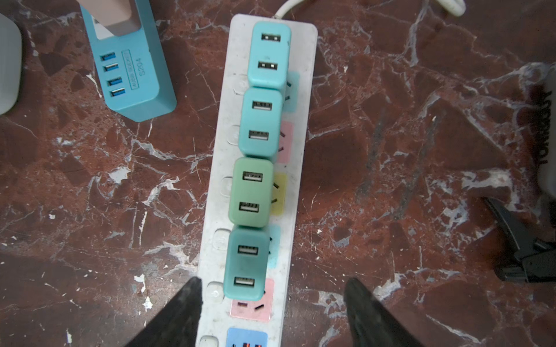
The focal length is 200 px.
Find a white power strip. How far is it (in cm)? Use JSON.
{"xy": [293, 210], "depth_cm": 16.8}
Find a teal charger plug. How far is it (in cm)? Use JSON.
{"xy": [246, 264], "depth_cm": 12.1}
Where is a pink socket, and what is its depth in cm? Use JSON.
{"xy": [252, 306], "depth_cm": 16.6}
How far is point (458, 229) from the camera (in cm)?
19.8
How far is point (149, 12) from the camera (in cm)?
19.9
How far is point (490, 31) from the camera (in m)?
0.205
